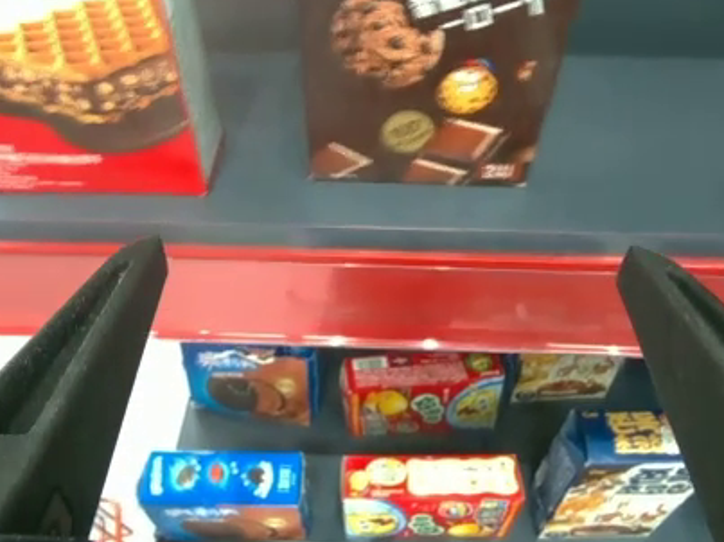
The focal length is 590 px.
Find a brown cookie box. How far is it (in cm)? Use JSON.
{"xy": [387, 43], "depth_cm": 17.0}
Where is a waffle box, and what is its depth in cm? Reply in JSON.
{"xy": [51, 54], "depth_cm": 17.0}
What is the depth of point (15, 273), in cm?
20.0
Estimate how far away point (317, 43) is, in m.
0.172
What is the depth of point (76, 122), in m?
0.187
